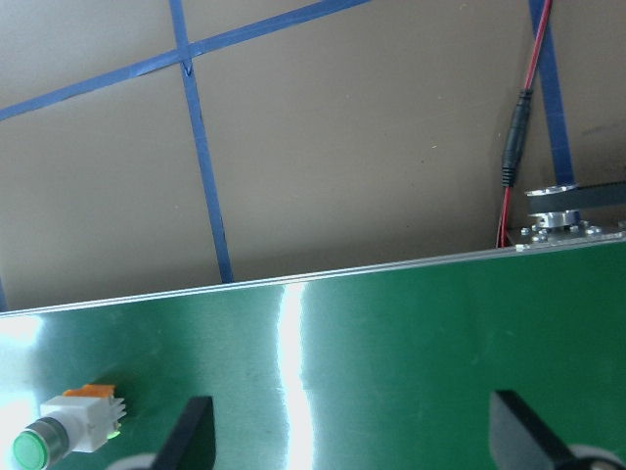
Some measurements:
Input: Estimate how far from the lens the button @ x=65, y=436 is. Measure in cm. Format: JSON
Output: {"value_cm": 27.9}
Input: what's the gap in depth from pixel x=565, y=107 to pixel x=127, y=274
Measure in cm. Format: JSON
Output: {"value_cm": 10.5}
Input: Say the depth of pixel x=261, y=243. Measure in cm. Format: JSON
Output: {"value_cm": 34.1}
